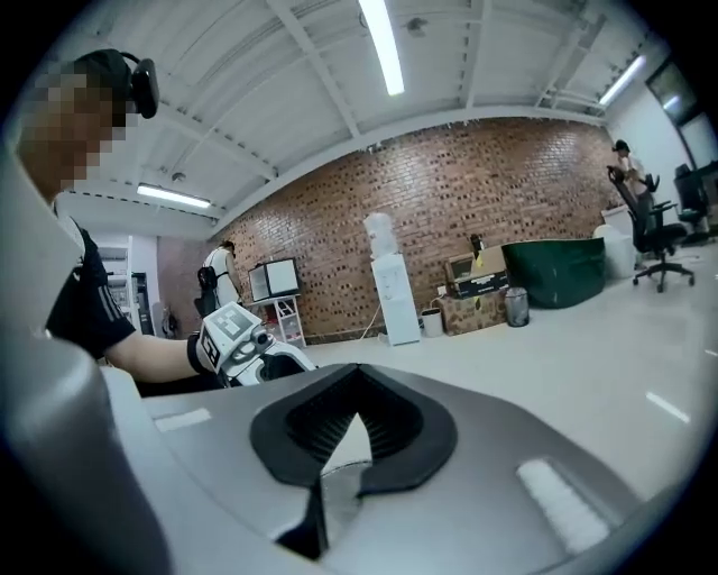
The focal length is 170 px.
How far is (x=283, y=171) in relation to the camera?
2321mm

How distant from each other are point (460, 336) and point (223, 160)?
356.5 cm

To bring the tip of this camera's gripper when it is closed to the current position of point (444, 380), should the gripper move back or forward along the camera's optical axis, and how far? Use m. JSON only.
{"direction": "forward", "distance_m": 0.728}

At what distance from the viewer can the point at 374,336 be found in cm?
203.7

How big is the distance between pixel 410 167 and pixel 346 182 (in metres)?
0.837

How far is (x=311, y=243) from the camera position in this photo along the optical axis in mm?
2227

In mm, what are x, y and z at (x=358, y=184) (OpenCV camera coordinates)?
(-13, -1248, 2000)

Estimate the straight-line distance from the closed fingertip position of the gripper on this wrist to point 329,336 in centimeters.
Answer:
225.1

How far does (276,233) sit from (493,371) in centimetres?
288.1

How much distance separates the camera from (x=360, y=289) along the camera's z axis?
2.081 metres

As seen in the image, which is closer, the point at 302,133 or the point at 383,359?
the point at 383,359

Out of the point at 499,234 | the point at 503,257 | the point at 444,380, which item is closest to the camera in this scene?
the point at 444,380

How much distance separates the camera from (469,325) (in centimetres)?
135.7

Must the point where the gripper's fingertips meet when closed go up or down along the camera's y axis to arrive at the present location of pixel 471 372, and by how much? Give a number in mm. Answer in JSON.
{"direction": "down", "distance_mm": 471}

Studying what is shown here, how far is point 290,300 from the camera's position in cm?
218.5

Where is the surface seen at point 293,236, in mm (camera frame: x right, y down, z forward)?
(-947, -656, 2298)

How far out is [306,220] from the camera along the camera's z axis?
2.227 meters

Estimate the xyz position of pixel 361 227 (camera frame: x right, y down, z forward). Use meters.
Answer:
(0.029, -0.672, 2.024)

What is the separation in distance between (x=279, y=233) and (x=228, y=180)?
129.2 centimetres

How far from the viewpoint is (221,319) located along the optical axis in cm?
21.9

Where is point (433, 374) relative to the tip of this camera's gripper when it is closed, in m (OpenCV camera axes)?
(0.467, 0.521, 0.820)

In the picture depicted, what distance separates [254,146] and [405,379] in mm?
2879

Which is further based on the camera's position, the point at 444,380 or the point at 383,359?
the point at 383,359

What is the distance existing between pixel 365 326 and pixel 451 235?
4.908 feet

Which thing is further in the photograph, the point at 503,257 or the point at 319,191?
the point at 319,191

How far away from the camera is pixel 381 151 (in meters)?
1.893

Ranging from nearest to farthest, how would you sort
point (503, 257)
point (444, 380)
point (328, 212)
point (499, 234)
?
point (444, 380) < point (503, 257) < point (499, 234) < point (328, 212)
